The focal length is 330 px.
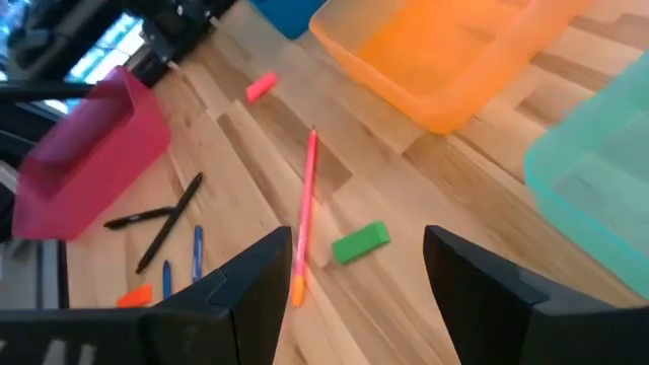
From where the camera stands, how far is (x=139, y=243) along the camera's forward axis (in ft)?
1.403

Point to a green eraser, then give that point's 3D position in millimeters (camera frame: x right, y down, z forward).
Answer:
[361, 243], at (25, 52, 282)

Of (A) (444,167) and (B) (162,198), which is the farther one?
(B) (162,198)

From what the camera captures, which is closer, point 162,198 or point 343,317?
point 343,317

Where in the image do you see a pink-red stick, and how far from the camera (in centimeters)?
[307, 193], 33.4 centimeters

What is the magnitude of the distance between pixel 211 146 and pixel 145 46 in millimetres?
409

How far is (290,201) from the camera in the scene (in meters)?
0.345

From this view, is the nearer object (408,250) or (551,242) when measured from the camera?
(551,242)

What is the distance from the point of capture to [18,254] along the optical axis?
91.52 inches

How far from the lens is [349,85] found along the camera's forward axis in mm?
374

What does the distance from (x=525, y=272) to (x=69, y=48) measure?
105.0 cm

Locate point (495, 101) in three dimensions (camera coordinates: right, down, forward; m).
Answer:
(0.143, -0.071, 0.286)

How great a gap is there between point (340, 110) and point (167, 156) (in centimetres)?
28.1

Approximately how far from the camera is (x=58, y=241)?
20.30 inches

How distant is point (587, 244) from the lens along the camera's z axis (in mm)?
212

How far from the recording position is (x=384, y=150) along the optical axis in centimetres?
31.7

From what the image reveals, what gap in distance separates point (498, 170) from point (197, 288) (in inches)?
10.01

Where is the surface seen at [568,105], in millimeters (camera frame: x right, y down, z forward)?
(186, -60, 257)

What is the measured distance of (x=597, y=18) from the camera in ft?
0.899
